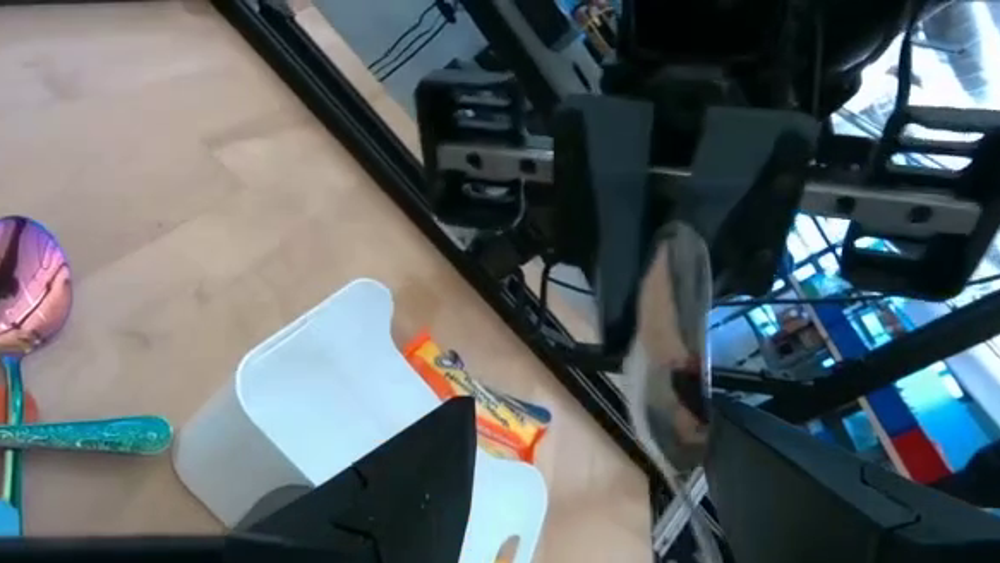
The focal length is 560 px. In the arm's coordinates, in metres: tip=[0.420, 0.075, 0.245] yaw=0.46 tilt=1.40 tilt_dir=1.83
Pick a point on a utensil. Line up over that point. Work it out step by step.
Utensil: pixel (24, 292)
Where the gripper would land: (582, 411)
Error right in the picture ≈ -0.114 m
Error up in the picture ≈ 0.128 m
Picture right, in the arm's axes = (cos(yaw), sin(yaw)) = (cos(0.46), sin(0.46)) = (0.896, 0.444)
Picture up, in the arm's axes = (-sin(yaw), cos(yaw)) = (-0.444, 0.896)
Move = error right * picture right + error up * picture up = -0.114 * (0.896, 0.444) + 0.128 * (-0.444, 0.896) = (-0.159, 0.064) m
Goal = tip + move = (0.420, 0.075) + (-0.159, 0.064) = (0.261, 0.139) m
Length of the move = sqrt((-0.159)^2 + 0.064^2) = 0.171 m
Lined up before the move (within 0.02 m)? 0.171 >= 0.02, so no
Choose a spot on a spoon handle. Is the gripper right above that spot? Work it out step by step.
Spoon handle: pixel (132, 435)
Where the gripper would land: (582, 411)
Error right in the picture ≈ -0.041 m
Error up in the picture ≈ 0.100 m (measured in the arm's xy plane; from this camera angle, the point appears below the landing spot)
Picture right, in the arm's axes = (cos(yaw), sin(yaw)) = (cos(0.46), sin(0.46)) = (0.896, 0.444)
Picture up, in the arm's axes = (-sin(yaw), cos(yaw)) = (-0.444, 0.896)
Move = error right * picture right + error up * picture up = -0.041 * (0.896, 0.444) + 0.100 * (-0.444, 0.896) = (-0.081, 0.071) m
Goal = tip + move = (0.420, 0.075) + (-0.081, 0.071) = (0.339, 0.146) m
Length of the move = sqrt((-0.081)^2 + 0.071^2) = 0.108 m
Lined up (within 0.02 m)? 0.108 >= 0.02, so no
